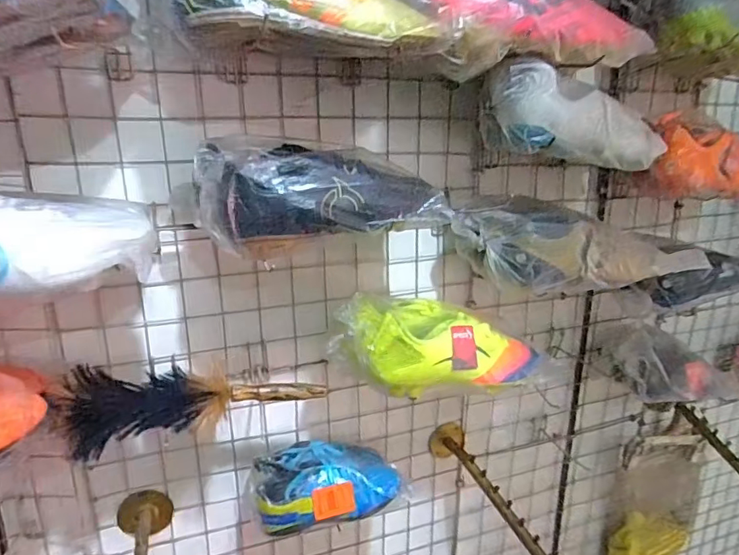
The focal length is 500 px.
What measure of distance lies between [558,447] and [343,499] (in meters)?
0.517

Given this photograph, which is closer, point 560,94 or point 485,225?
point 560,94

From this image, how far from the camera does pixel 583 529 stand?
43.28 inches

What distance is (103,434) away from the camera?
1.869ft

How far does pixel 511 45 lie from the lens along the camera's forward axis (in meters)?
0.565

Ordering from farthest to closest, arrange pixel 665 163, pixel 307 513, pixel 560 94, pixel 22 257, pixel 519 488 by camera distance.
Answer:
pixel 519 488
pixel 665 163
pixel 307 513
pixel 560 94
pixel 22 257

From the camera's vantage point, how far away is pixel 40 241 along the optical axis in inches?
17.15

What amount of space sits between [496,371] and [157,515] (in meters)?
0.542

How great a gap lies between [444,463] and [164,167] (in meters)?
0.681

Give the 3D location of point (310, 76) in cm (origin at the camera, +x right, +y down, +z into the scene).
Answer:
(-7.8, -26.2, 65.8)

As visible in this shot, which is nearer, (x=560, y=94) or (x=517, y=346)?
(x=560, y=94)

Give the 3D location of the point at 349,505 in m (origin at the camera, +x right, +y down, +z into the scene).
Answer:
(-0.027, 0.307, 0.679)

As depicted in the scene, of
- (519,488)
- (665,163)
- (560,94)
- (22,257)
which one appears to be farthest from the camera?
(519,488)

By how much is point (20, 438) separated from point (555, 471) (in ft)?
3.009

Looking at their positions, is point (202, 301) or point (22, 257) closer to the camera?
point (22, 257)

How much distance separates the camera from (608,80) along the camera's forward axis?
2.652 feet

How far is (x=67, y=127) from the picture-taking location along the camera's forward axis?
0.583 metres

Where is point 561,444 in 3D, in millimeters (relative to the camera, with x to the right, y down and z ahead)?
(385, 334, 1008)

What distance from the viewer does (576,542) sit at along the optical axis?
3.620 feet

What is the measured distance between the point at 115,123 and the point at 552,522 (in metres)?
1.089

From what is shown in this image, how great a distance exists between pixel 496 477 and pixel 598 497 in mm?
297

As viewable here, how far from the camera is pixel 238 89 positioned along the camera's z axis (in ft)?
2.083

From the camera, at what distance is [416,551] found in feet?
3.148
